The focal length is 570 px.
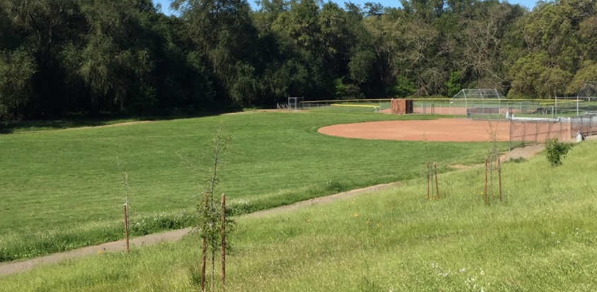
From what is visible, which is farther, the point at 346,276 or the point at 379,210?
the point at 379,210

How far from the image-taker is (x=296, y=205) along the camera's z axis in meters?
18.3

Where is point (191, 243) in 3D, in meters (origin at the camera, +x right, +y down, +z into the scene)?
(-2.30, 2.10, 12.33)

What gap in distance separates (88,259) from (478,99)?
195 ft

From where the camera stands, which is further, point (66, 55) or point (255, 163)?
point (66, 55)

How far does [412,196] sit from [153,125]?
4885 centimetres

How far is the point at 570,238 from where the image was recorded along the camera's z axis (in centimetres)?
724

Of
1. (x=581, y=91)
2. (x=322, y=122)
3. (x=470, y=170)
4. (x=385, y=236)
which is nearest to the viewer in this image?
(x=385, y=236)

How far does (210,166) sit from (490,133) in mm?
15235

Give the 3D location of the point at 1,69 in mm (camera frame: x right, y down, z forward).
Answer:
(-29331, -7555, 57188)

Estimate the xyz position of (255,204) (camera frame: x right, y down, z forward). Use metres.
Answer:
(-1.37, 1.86, 18.12)

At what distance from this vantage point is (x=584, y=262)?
5.86 meters

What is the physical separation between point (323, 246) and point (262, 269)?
5.63 ft

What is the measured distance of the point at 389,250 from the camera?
860cm

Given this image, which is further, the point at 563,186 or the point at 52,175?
the point at 52,175

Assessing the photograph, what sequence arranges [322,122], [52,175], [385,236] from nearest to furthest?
[385,236]
[52,175]
[322,122]

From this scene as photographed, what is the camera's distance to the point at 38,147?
4020cm

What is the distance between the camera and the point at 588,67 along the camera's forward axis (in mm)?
62909

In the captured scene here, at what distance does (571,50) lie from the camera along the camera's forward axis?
69.3 meters

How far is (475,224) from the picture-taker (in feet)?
32.2

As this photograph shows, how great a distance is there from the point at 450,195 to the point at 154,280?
909 cm

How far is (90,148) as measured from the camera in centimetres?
3912

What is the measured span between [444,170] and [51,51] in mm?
55148
